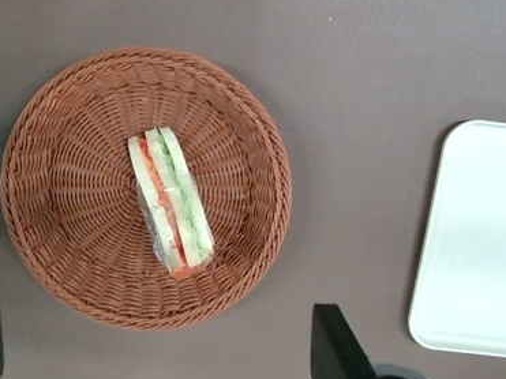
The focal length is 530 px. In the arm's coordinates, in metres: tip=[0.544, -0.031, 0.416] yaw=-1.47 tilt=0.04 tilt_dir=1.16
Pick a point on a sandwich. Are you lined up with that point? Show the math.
Sandwich: pixel (171, 202)
Spot straight below the gripper: (201, 137)
Offset right in the image ≈ -0.026 m
Offset up in the image ≈ -0.051 m
Image right, in the arm's axes = (cos(yaw), sin(yaw)) = (cos(-1.47), sin(-1.47)) = (0.101, -0.995)
Image up, in the arm's axes = (-sin(yaw), cos(yaw)) = (0.995, 0.101)
Move = offset right * image right + offset up * image up = -0.026 * (0.101, -0.995) + (-0.051) * (0.995, 0.101) = (-0.053, 0.021) m
Goal = tip + move = (0.544, -0.031) + (-0.053, 0.021) = (0.491, -0.010) m
Length of the move = sqrt((-0.053)^2 + 0.021^2) = 0.057 m
Lined up (within 0.02 m)? 0.057 >= 0.02, so no
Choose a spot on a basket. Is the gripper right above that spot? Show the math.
Basket: pixel (67, 183)
Spot straight below the gripper: (201, 137)
Offset right in the image ≈ -0.146 m
Offset up in the image ≈ -0.050 m
Image right, in the arm's axes = (cos(yaw), sin(yaw)) = (cos(-1.47), sin(-1.47)) = (0.101, -0.995)
Image up, in the arm's axes = (-sin(yaw), cos(yaw)) = (0.995, 0.101)
Move = offset right * image right + offset up * image up = -0.146 * (0.101, -0.995) + (-0.050) * (0.995, 0.101) = (-0.064, 0.140) m
Goal = tip + move = (0.544, -0.031) + (-0.064, 0.140) = (0.480, 0.109) m
Length of the move = sqrt((-0.064)^2 + 0.140^2) = 0.154 m
Lined up (within 0.02 m)? 0.154 >= 0.02, so no
